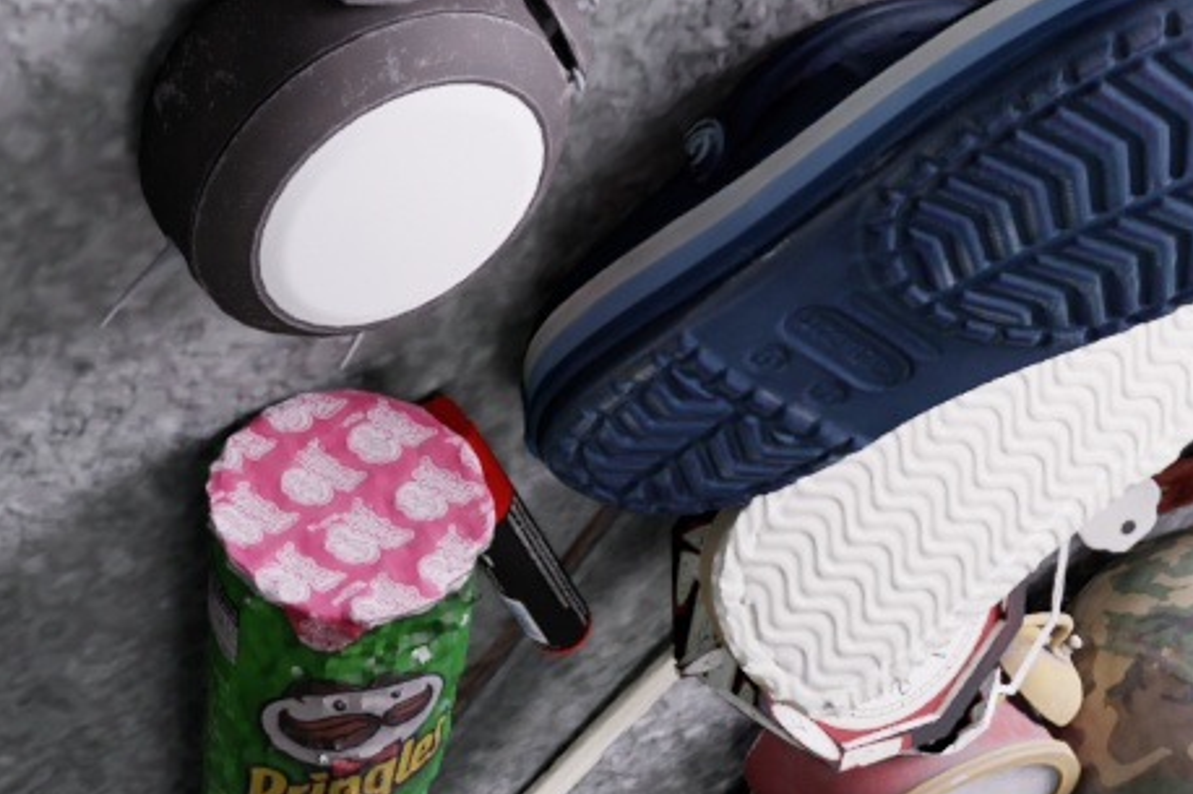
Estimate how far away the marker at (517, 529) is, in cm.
69.8
